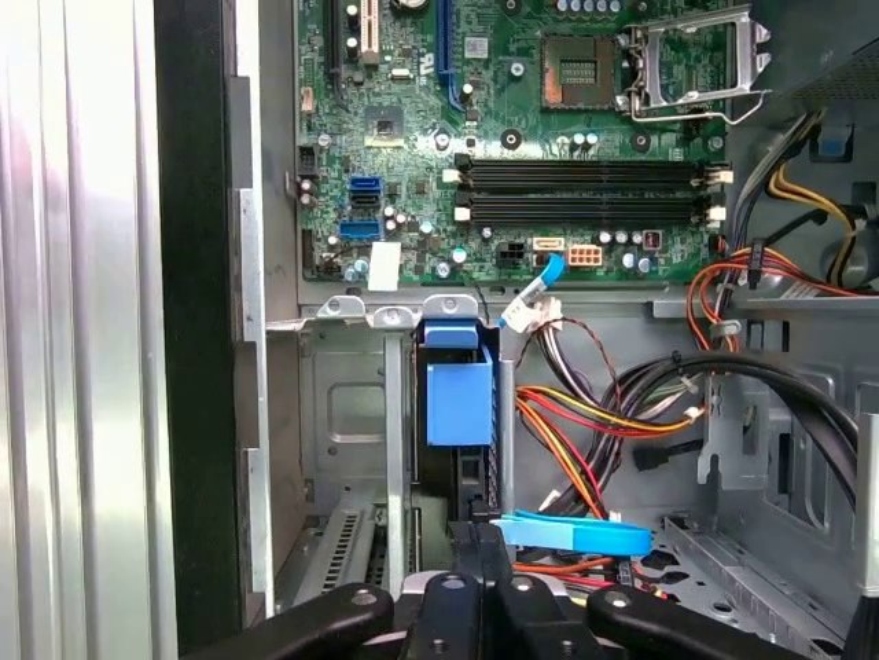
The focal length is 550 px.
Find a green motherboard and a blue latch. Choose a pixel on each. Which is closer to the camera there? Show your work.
Green motherboard: pixel (464, 136), depth ≈ 30.8 cm
Blue latch: pixel (532, 530), depth ≈ 18.9 cm
Comparison: 18.9 < 30.8
Closer: blue latch
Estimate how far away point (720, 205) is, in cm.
29.4
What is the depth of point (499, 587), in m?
0.112
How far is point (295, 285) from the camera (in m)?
0.310
